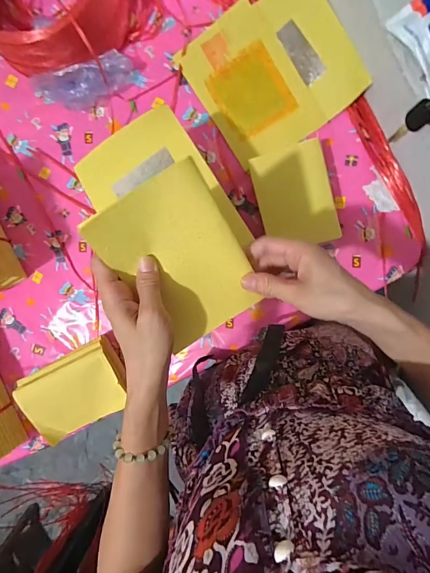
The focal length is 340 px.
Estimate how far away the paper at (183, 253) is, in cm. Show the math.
Endpoints: (130, 192), (218, 327)
True span ≈ 15.4 cm
Apparent span = sqrt((218 - 130)^2 + (327 - 192)^2) = 161 px
Distance from the camera = focal length * true span / apparent span = 340 * 15.4 / 161 = 32.5 cm
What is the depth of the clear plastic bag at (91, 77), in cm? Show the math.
Endpoints: (36, 95), (134, 63)
True span ≈ 18.0 cm
Apparent span = sqrt((134 - 36)^2 + (95 - 63)^2) = 103 px
Distance from the camera = focal length * true span / apparent span = 340 * 18.0 / 103 = 59.4 cm
